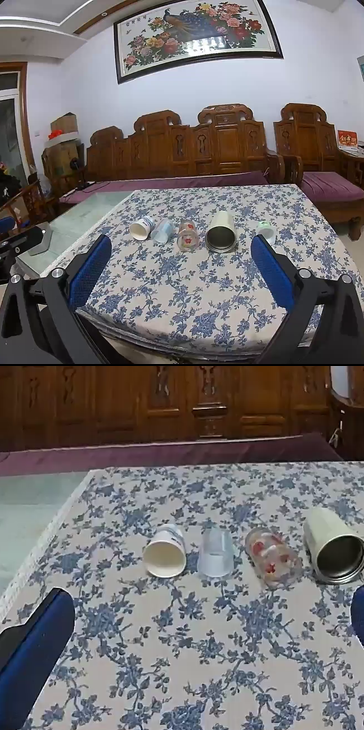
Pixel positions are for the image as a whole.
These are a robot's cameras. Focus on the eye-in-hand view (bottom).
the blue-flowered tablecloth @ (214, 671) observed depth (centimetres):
41.5
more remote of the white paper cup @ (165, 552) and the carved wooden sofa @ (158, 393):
carved wooden sofa
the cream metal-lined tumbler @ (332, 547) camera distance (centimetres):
50.5
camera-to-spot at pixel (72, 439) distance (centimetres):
164.0
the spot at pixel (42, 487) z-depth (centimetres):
94.4
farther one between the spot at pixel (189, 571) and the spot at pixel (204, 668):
spot at pixel (189, 571)
